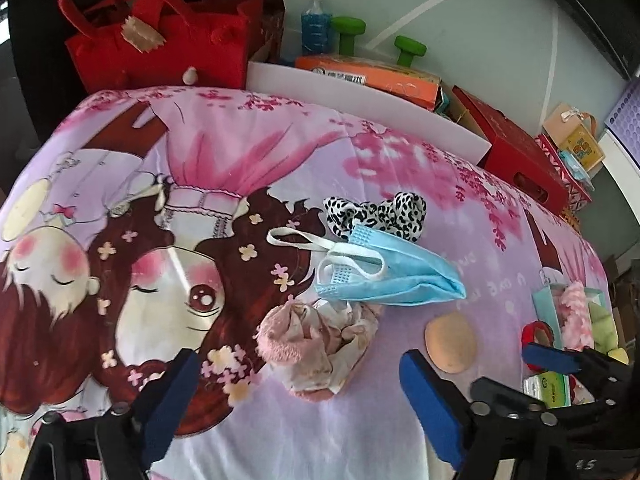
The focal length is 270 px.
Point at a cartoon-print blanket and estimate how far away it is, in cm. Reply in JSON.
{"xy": [255, 462], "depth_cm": 13.3}
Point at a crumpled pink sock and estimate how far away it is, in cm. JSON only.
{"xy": [317, 346], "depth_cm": 11.7}
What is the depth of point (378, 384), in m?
0.167
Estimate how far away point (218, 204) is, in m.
0.206
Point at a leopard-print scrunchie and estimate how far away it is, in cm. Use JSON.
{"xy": [384, 215], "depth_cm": 19.2}
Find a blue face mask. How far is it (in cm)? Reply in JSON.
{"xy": [393, 279], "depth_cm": 14.6}
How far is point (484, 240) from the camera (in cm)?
26.3
